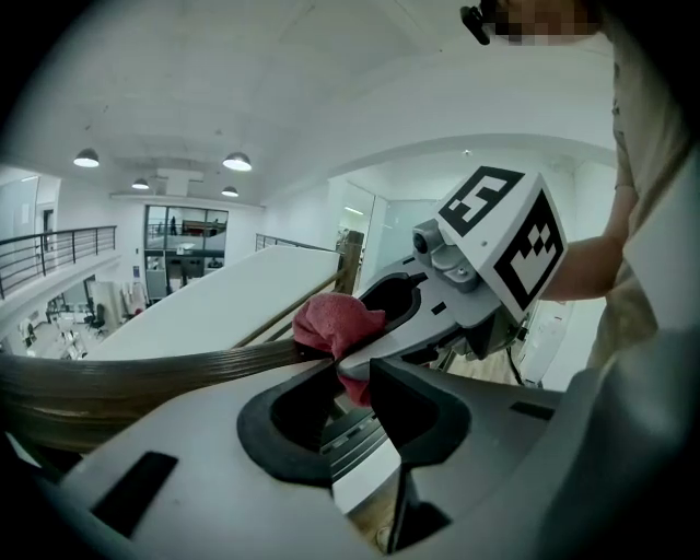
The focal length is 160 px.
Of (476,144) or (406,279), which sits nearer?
(406,279)

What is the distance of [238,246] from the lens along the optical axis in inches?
244.36

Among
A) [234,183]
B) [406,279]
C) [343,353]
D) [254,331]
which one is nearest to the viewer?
[343,353]

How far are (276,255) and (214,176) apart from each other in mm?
5886

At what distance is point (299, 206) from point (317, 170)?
139.5 centimetres

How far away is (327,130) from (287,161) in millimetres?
1777

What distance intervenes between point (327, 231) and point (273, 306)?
1.825 metres

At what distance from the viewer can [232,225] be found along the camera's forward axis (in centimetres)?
582.4

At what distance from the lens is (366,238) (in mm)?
3835

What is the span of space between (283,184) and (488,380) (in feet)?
17.478

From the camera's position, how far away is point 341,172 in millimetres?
2271

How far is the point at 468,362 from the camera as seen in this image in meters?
1.802

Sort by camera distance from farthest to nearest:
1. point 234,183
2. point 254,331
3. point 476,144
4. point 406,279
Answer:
point 234,183
point 254,331
point 476,144
point 406,279

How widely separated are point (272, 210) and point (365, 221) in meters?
3.582

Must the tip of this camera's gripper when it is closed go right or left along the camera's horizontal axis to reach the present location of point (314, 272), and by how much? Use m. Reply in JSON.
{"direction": "left", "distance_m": 0.445}

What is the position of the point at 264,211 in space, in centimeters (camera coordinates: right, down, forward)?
(-371.2, -288.3, 622.9)

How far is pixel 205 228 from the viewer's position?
530.6 centimetres

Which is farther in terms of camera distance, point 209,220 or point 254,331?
point 209,220

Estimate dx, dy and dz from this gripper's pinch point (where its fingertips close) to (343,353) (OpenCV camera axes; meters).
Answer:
(-0.015, 0.007, 0.018)

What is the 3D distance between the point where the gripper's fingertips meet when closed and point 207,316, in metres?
1.781

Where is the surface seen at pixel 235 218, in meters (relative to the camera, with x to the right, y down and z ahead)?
(-4.828, -2.561, 5.819)

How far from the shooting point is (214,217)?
17.818 feet

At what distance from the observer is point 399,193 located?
11.760 ft

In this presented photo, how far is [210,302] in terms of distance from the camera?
1.236 metres

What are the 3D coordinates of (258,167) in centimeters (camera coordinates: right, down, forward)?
(-314.5, -377.8, 451.9)

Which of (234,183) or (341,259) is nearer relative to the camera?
(341,259)

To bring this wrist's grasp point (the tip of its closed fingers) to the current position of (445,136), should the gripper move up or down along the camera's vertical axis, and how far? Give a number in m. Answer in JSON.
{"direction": "up", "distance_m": 1.268}
